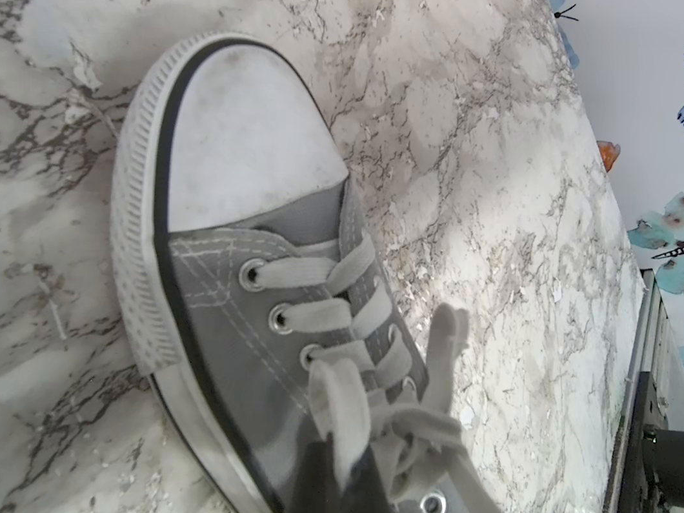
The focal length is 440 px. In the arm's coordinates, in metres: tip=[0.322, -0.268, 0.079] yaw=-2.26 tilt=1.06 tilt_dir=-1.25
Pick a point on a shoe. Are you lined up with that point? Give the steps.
Shoe: pixel (277, 353)
Going straight down, the gripper lands at: (233, 447)
Error right in the image ≈ 0.009 m
Error up in the image ≈ 0.024 m
Image right, in the arm's axes = (cos(yaw), sin(yaw)) = (cos(-2.26), sin(-2.26)) = (-0.636, -0.772)
Image up, in the arm's axes = (-sin(yaw), cos(yaw)) = (0.772, -0.636)
Move = error right × image right + error up × image up = 0.009 × (-0.636, -0.772) + 0.024 × (0.772, -0.636) = (0.013, -0.022) m
New position = tip + move = (0.322, -0.268) + (0.013, -0.022) = (0.335, -0.290) m
Length of the move = √(0.013² + (-0.022)²) = 0.026 m
Lined up (within 0.02 m)? 0.026 ≥ 0.02, so no
